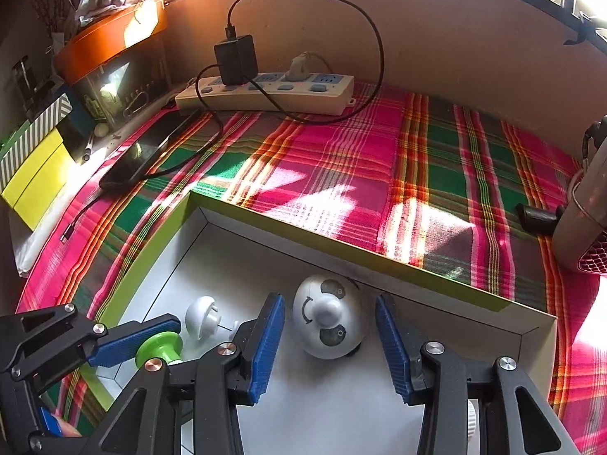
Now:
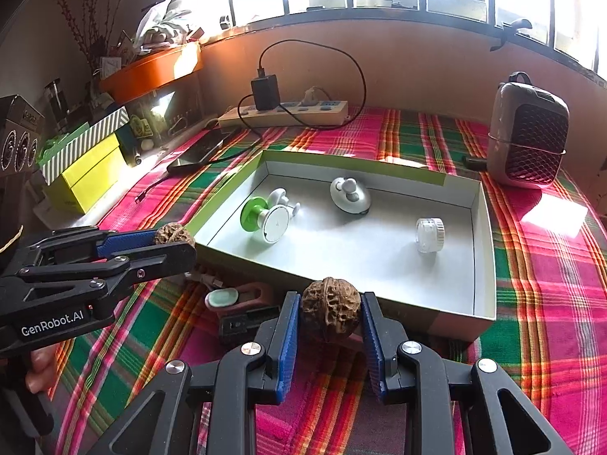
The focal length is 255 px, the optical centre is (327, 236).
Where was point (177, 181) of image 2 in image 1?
[106, 208]
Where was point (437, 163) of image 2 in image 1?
[484, 216]
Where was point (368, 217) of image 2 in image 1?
[360, 362]
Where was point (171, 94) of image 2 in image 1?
[125, 66]
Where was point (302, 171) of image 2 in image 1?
[255, 235]
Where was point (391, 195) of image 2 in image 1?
[406, 306]
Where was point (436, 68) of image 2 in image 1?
[487, 48]
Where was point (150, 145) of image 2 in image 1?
[104, 131]
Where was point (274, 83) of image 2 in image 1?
[249, 47]
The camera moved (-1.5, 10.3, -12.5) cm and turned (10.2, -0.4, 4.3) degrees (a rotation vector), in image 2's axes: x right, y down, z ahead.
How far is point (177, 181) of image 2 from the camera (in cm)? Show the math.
Match in image 1: (106, 208)
Lens distortion: too large to triangulate
Estimated depth ≈ 32.3 cm
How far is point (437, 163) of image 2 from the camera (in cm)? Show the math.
Match in image 1: (484, 216)
Lens distortion: too large to triangulate
Estimated depth ≈ 30.4 cm
